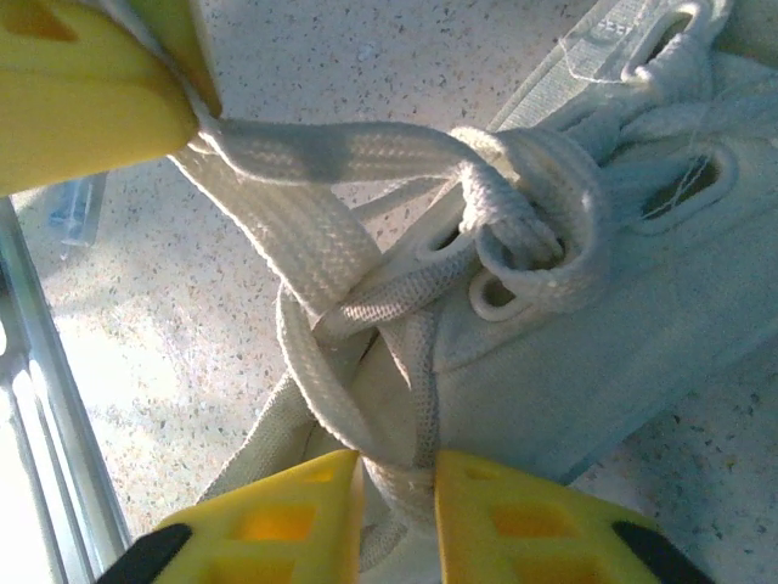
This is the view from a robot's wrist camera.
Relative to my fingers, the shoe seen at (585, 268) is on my right.
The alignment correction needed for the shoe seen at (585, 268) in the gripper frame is 1.2 inches to the right and 1.6 inches up.
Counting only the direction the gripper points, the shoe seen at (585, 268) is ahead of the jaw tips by 0.2 inches.
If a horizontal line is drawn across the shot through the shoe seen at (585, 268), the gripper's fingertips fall below it.
